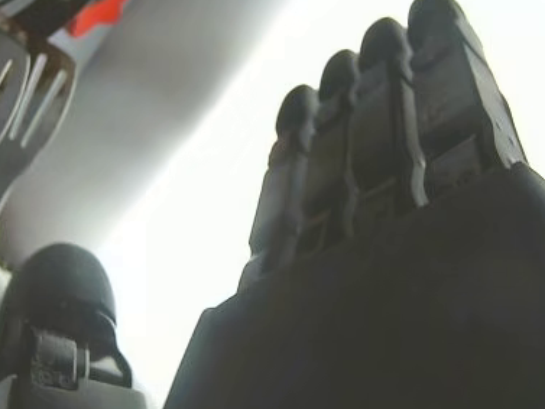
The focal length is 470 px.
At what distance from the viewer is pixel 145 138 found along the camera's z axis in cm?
42.4

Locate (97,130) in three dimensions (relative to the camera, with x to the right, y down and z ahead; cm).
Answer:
(-15.6, -6.7, 43.1)

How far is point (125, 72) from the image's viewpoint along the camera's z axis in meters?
0.405

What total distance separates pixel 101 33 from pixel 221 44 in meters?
0.099

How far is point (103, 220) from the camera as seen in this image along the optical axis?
18.17 inches

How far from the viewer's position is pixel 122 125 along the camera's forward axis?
16.69 inches

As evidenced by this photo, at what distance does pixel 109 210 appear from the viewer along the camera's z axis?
457 mm

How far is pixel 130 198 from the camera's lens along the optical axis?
448mm

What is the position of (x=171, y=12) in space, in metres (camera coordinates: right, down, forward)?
(-0.081, -0.154, 0.375)

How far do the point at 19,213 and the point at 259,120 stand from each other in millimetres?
261

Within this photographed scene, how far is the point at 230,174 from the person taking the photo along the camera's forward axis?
42.2 cm

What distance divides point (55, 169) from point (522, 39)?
413mm

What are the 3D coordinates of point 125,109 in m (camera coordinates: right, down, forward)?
(-0.129, -0.084, 0.418)

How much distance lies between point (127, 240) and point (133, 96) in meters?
0.139

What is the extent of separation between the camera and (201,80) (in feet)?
1.293

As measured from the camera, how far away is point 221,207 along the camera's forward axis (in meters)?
0.435
